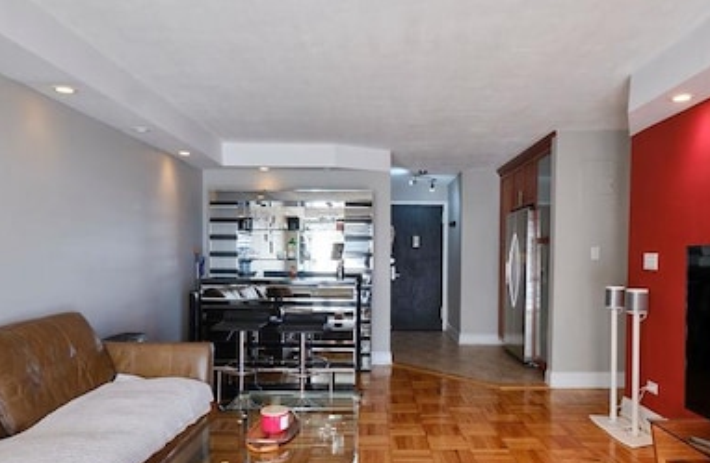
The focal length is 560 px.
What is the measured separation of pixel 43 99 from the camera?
11.2 feet

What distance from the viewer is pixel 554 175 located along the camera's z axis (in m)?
5.04

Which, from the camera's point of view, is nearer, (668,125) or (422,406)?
(668,125)

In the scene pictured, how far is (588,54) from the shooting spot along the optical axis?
10.4 feet

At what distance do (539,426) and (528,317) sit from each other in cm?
214

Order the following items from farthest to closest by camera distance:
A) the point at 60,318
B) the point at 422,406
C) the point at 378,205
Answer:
the point at 378,205
the point at 422,406
the point at 60,318

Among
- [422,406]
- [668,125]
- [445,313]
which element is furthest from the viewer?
[445,313]

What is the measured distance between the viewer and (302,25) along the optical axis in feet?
9.47

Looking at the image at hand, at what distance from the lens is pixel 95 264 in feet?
12.6

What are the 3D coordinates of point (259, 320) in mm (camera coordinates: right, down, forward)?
(-782, 745, 4575)

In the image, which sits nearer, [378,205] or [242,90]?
[242,90]

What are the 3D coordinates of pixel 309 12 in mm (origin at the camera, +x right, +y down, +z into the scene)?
(-207, -1019, 2733)

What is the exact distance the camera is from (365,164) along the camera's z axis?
6147 millimetres

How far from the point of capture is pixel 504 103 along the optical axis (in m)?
4.19

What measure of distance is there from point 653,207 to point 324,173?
3.50m

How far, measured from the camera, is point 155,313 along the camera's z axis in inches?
189

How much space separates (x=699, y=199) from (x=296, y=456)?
9.01 feet

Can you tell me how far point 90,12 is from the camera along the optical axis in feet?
9.18

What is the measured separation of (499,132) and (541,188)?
0.77 m

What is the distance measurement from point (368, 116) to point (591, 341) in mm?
2844

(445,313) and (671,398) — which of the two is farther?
(445,313)

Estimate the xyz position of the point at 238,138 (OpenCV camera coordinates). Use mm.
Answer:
(-1148, -907, 5728)

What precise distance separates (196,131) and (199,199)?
1359 millimetres
